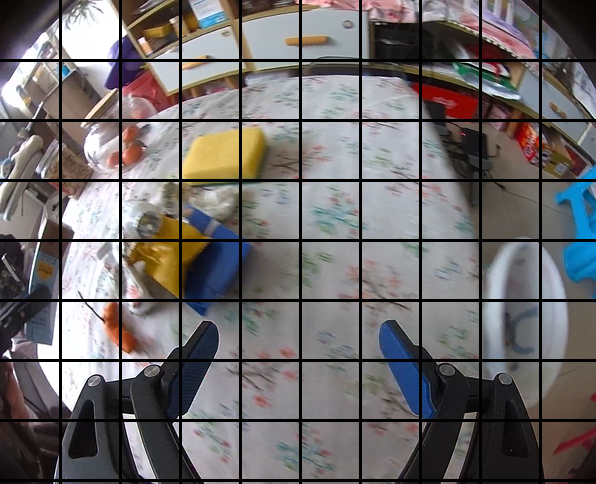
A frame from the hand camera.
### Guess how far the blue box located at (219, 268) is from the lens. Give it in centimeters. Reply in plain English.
The camera is 17.0 centimetres from the blue box located at (219, 268).

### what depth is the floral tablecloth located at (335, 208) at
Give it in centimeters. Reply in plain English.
It's 19.7 centimetres away.

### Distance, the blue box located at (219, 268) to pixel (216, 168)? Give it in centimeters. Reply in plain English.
It's about 10.4 centimetres.

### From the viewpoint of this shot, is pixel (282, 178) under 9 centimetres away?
No

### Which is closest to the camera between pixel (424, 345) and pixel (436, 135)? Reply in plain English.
It's pixel (424, 345).

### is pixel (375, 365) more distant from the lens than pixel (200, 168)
No

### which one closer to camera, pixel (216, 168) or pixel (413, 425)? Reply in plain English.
Pixel (413, 425), by the look of it.

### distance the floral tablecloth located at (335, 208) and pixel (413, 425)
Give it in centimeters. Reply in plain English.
~19.3 centimetres

